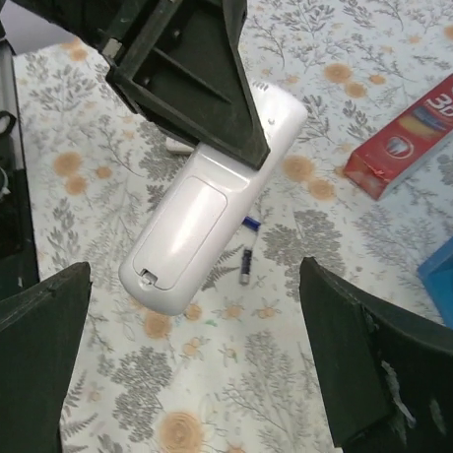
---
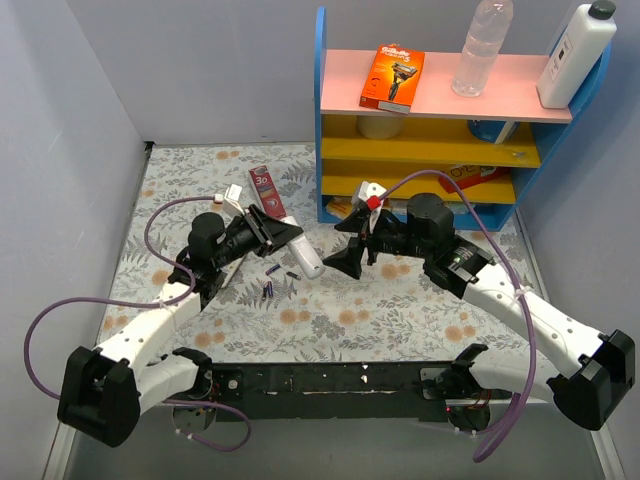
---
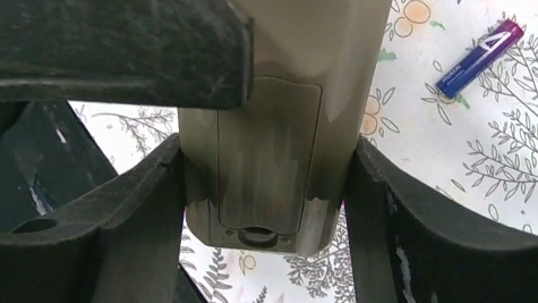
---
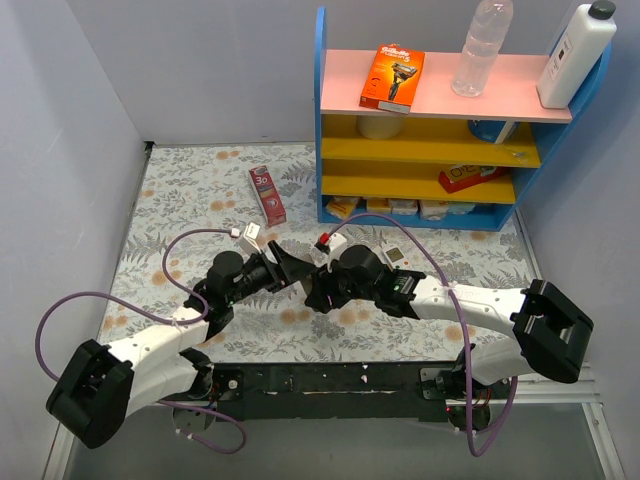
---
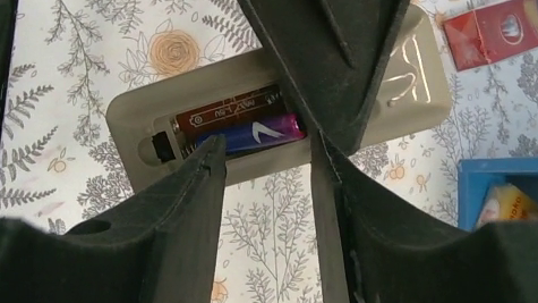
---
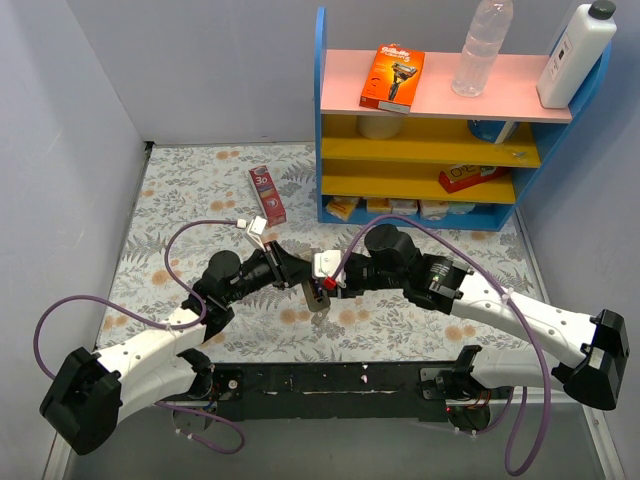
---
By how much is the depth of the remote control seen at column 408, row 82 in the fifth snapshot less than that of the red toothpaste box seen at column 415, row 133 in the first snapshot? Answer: 11.3 inches
